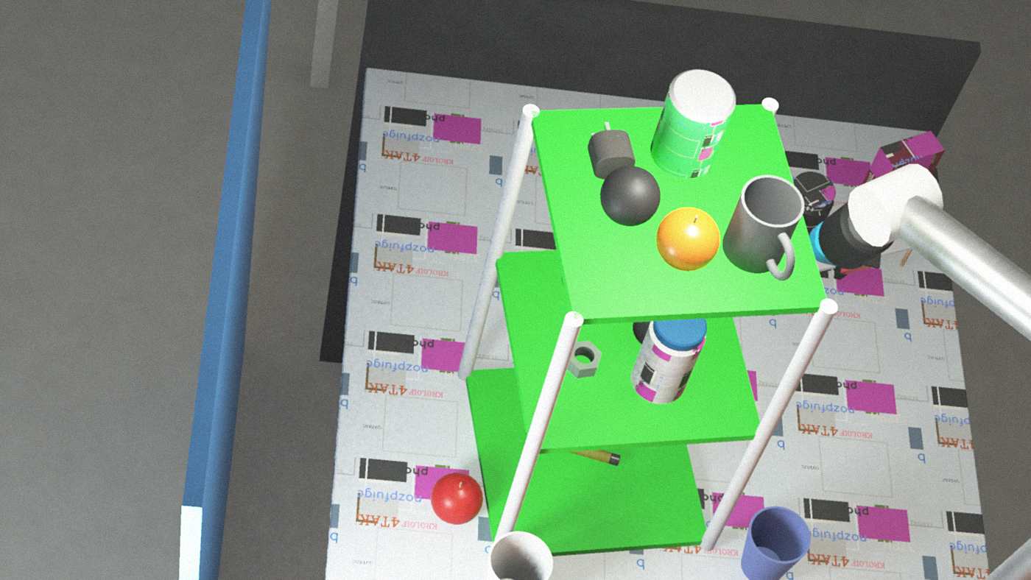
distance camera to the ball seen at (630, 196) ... 7.0 feet
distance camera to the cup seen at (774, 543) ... 8.6 feet
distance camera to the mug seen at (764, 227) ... 6.9 feet
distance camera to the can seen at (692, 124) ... 7.1 feet
